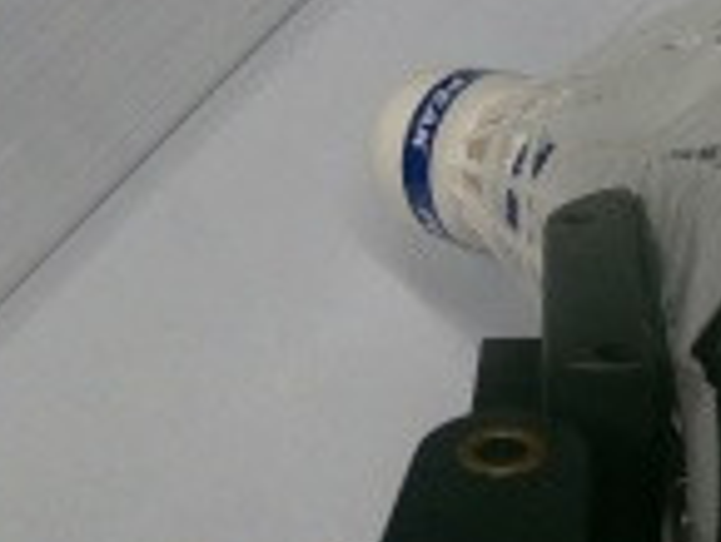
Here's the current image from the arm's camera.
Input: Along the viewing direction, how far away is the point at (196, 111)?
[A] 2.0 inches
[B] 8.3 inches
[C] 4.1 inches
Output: B
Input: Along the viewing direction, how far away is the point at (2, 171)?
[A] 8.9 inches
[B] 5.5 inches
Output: A
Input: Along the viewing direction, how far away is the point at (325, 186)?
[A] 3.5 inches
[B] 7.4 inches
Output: B
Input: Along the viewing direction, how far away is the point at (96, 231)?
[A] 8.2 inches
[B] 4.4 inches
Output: A
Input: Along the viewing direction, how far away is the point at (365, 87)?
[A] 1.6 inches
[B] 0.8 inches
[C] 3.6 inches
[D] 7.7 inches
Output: D
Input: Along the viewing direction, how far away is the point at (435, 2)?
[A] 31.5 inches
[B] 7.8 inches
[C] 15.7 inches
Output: B
